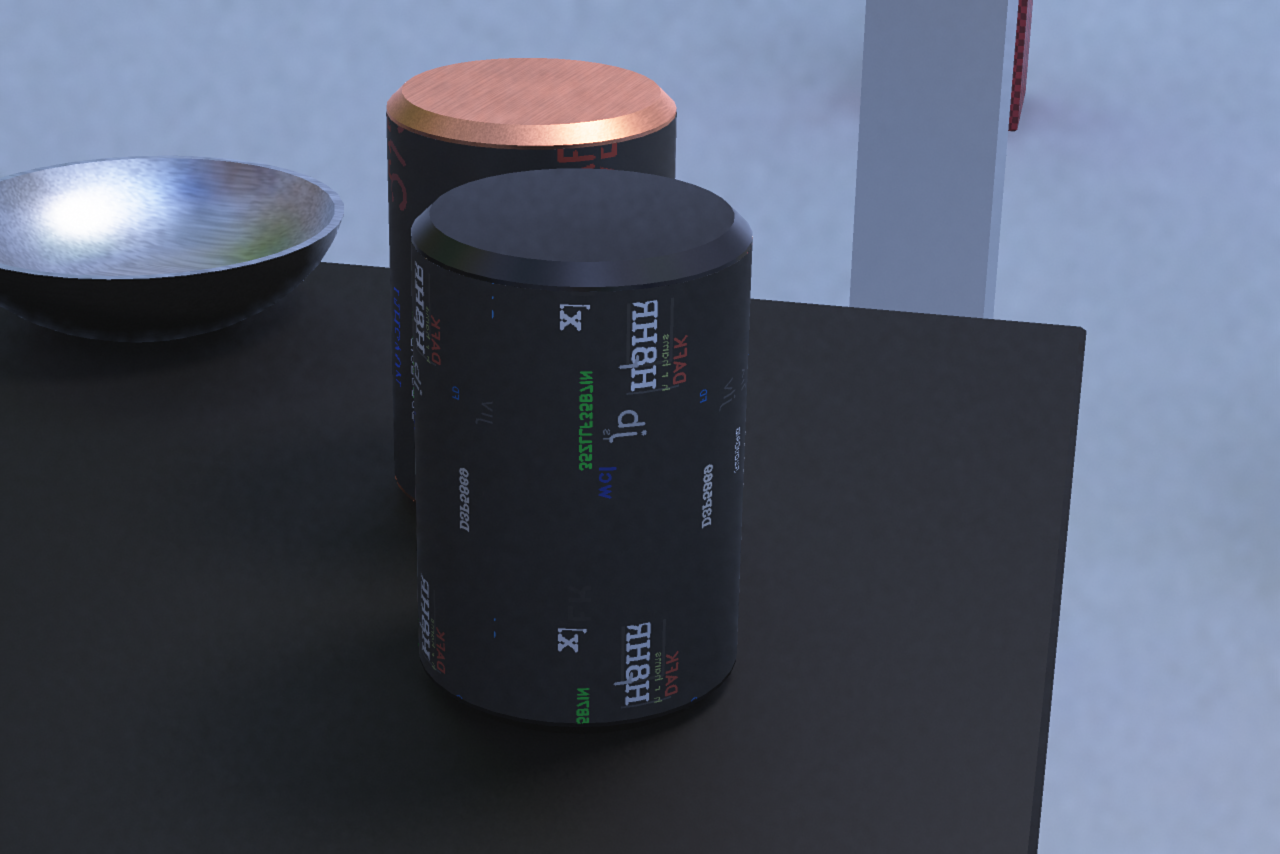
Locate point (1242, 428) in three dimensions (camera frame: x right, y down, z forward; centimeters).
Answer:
(64.2, 0.2, 257.1)

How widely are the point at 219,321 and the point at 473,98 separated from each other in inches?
6.51

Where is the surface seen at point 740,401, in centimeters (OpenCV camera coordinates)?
(2.2, -0.6, 52.5)

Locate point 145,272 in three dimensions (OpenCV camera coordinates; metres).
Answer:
(-0.164, -0.051, 0.799)

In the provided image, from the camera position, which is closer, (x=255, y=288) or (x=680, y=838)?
(x=680, y=838)

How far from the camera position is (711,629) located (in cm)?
53.6

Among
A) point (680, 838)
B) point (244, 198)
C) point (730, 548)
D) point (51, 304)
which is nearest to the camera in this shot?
point (680, 838)

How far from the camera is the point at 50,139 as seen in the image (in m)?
3.50

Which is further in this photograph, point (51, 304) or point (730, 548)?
point (51, 304)

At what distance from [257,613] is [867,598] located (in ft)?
0.49

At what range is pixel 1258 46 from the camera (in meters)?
4.15

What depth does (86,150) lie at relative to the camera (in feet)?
11.31

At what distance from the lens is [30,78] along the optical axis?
12.497 feet

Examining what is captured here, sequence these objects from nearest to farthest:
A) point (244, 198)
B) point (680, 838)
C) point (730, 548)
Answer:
point (680, 838)
point (730, 548)
point (244, 198)

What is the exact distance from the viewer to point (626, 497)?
50.8cm

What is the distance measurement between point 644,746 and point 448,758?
0.04 meters

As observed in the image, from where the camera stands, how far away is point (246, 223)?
2.659 feet

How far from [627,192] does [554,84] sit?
0.309 feet

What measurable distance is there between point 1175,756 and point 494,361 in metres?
1.53

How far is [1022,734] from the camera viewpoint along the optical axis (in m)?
0.54

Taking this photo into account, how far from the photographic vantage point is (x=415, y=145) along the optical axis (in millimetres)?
595

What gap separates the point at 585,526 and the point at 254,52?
3.59 meters

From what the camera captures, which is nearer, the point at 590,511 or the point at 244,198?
the point at 590,511
